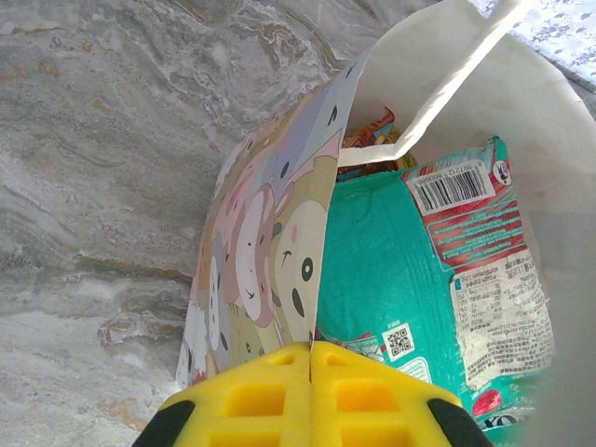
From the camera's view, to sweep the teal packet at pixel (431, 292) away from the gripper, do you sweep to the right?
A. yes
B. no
A
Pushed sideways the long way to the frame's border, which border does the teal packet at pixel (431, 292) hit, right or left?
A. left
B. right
A
